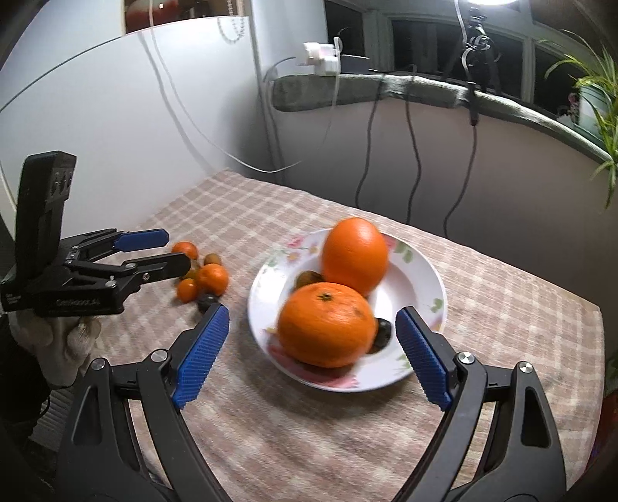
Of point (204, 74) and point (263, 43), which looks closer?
point (204, 74)

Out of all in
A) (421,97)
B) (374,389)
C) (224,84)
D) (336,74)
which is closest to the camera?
(374,389)

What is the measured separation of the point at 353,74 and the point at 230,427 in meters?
0.561

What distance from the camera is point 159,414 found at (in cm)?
4.3

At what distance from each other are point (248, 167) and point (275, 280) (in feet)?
1.475

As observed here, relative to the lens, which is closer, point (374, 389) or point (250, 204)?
point (374, 389)

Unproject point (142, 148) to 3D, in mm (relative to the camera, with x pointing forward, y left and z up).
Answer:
(356, 332, 189)

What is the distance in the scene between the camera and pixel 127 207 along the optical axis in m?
0.373

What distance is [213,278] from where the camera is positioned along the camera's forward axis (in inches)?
9.44

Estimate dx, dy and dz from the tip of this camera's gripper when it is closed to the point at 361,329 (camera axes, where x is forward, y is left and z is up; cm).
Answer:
(2.1, -3.3, -2.1)

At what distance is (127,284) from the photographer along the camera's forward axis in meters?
0.115

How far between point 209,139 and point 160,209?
0.634 feet

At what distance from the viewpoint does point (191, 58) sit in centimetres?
33.9

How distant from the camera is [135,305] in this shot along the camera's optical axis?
0.803 feet

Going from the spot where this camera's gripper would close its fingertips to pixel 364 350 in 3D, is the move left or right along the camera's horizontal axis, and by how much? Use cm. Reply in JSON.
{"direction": "right", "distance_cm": 3.6}

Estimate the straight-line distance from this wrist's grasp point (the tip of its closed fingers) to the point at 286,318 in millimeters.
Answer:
37

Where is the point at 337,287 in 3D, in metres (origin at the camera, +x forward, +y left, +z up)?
(0.177, -0.020, -0.033)

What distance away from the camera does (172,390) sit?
0.056 metres

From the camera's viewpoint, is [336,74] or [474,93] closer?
[474,93]

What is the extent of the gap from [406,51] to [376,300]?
47.34 inches

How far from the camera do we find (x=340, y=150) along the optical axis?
47.8 cm

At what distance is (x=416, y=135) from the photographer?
0.351 m

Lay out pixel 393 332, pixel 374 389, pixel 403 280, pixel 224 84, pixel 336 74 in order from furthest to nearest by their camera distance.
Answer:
pixel 224 84
pixel 336 74
pixel 403 280
pixel 393 332
pixel 374 389

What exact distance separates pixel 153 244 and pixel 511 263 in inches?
22.21

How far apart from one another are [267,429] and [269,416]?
0.011 metres

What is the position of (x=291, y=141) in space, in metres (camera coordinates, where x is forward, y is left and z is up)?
(0.556, 0.049, 0.257)

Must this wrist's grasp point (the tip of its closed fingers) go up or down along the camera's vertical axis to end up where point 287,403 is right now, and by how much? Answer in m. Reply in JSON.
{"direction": "down", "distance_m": 0.092}
